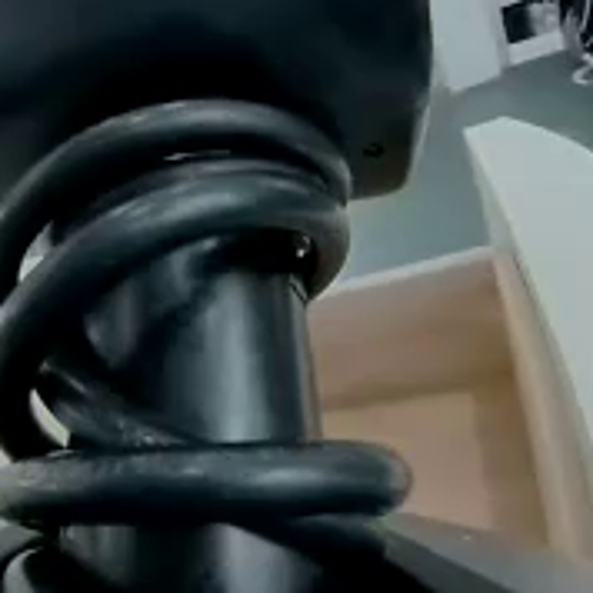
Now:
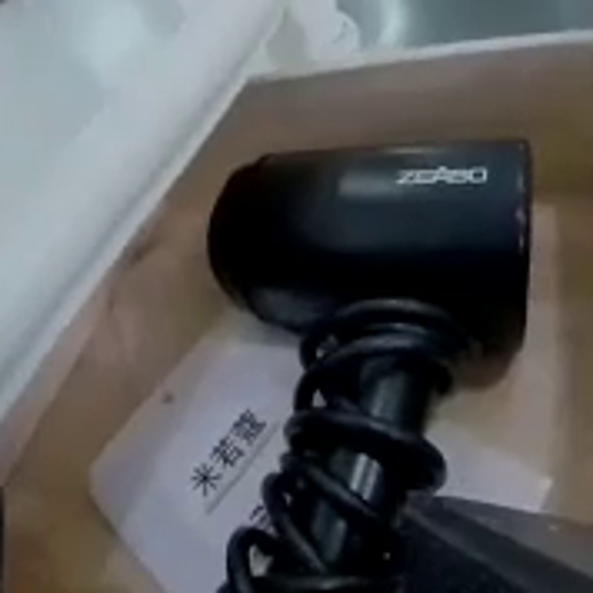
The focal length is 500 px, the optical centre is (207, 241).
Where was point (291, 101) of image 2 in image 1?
hidden
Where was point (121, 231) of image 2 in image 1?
hidden
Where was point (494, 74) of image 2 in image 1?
[396, 302]
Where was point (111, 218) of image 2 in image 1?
hidden
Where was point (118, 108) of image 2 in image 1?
hidden
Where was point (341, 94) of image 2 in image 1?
hidden
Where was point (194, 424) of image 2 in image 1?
out of view
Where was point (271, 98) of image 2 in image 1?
hidden
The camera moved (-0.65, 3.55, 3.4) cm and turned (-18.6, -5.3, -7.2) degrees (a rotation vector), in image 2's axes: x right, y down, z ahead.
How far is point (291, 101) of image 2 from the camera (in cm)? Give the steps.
Match in image 1: hidden, so can't triangulate
Depth by eye ≈ 23.1 cm
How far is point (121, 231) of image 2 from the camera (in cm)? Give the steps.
Match in image 1: hidden, so can't triangulate
Depth by eye ≈ 13.0 cm
